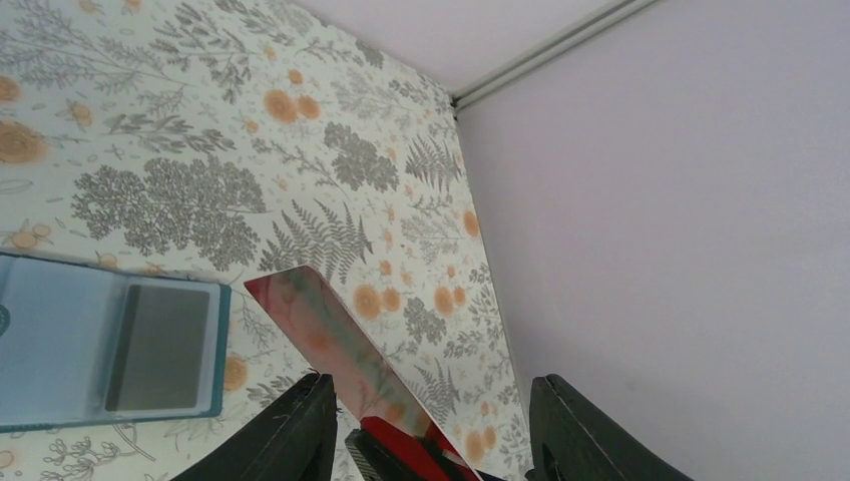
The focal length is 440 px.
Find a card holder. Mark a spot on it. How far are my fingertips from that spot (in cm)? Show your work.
Where the fingertips would meet: pixel (435, 396), depth: about 9.5 cm
Card holder: pixel (113, 336), depth: about 28.9 cm
Forward = object depth - fingertip depth = 28.9 - 9.5 = 19.4 cm
Right of the fingertips: about -21.3 cm
Down from the fingertips: about 3.1 cm
Distance = sqrt(forward^2 + right^2 + down^2) = sqrt(19.4^2 + (-21.3)^2 + 3.1^2) = 29.0 cm
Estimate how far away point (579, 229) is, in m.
0.720
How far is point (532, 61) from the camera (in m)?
0.763
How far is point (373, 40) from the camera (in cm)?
65.4
